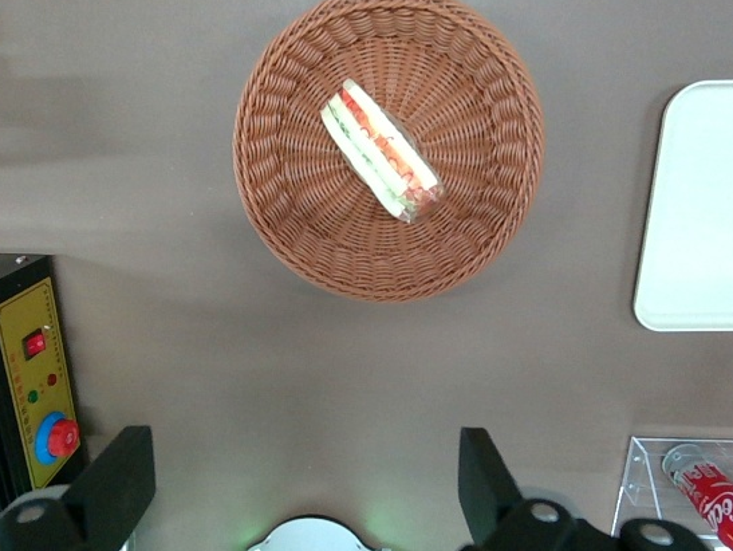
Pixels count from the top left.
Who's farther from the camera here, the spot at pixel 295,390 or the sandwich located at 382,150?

The spot at pixel 295,390, it's more distant.

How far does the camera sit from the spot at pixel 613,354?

Estimated at 61cm.

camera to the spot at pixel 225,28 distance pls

Close to 51cm.

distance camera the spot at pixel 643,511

Around 68cm.

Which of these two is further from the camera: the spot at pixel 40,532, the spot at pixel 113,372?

The farther one is the spot at pixel 113,372.

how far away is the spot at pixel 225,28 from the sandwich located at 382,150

About 21cm.

